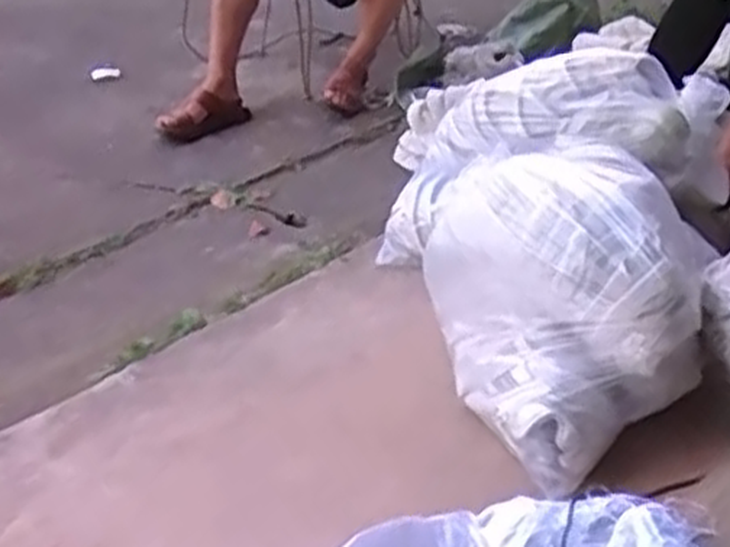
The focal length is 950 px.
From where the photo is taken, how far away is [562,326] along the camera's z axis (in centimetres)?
120.4

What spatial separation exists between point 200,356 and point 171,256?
40.4 centimetres

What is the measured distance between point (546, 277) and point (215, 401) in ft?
1.674

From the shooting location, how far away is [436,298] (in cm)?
150.4

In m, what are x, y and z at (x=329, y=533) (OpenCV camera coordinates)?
(-0.042, 0.310, 1.137)

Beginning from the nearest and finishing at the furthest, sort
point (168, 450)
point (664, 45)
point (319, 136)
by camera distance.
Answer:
point (168, 450), point (664, 45), point (319, 136)

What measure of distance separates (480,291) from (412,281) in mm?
310

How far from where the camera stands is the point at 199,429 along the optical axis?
1328 millimetres

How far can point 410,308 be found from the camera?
154.8 cm

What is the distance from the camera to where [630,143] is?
4.858 feet

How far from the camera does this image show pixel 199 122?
8.226 ft

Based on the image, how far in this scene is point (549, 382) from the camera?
1175mm

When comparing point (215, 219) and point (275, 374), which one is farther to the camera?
point (215, 219)

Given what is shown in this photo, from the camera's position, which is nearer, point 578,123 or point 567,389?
point 567,389

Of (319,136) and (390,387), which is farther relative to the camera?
(319,136)

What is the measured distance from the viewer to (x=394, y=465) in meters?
1.239

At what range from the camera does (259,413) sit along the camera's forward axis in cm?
132.8

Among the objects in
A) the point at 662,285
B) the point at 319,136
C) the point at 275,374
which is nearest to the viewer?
the point at 662,285

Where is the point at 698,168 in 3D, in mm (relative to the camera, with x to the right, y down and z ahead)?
(525, -165, 1515)

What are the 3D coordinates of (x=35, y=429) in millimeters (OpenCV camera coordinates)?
(-483, 228, 1388)

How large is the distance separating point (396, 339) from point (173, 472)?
409 millimetres

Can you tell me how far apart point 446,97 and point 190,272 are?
71.1 centimetres

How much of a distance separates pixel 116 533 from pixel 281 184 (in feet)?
4.047
